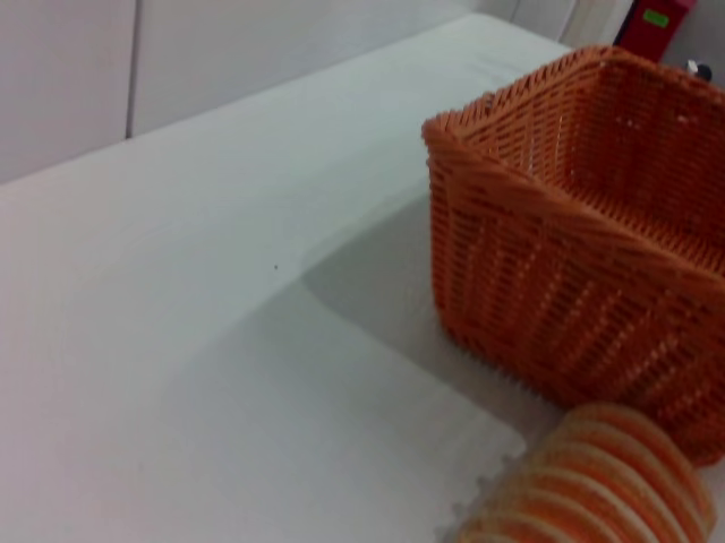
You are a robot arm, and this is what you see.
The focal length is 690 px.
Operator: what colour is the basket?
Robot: Reddish orange-brown
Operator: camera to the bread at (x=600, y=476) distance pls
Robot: 22.9 cm
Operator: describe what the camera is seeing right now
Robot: A woven basket stands on a plain, light surface, with a ridged, bread-like item in front of it at the bottom of the frame. Pale panels run along the back, and a few blurry objects show in the top right corner.
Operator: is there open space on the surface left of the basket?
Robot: Yes, the surface to the left of the basket is clear.
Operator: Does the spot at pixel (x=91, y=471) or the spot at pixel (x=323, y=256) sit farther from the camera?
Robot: The spot at pixel (x=323, y=256)
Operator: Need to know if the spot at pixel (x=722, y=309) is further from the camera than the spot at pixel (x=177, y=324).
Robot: No
